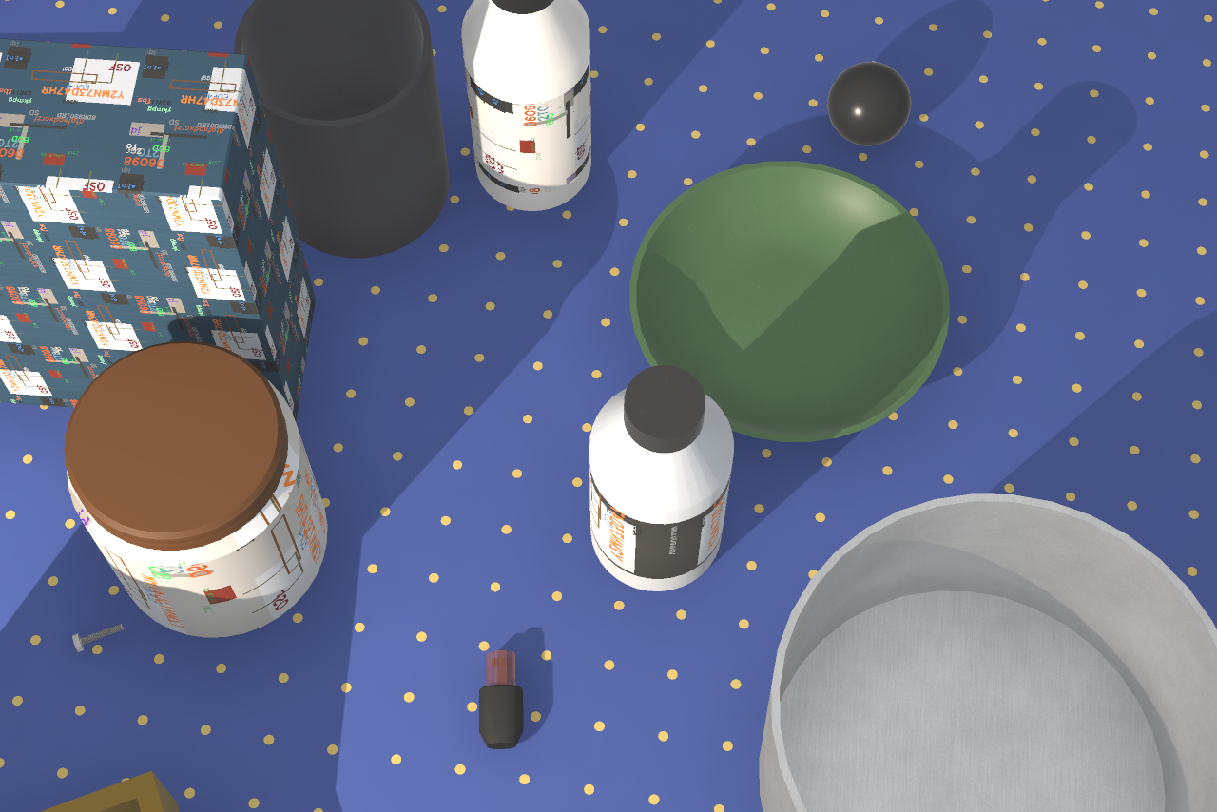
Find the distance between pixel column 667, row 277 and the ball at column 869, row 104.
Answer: I'd say 4.8 inches.
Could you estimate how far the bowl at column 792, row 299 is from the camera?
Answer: The bowl at column 792, row 299 sits about 34.3 inches away.
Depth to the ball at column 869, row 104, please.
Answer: The ball at column 869, row 104 sits about 34.7 inches away.
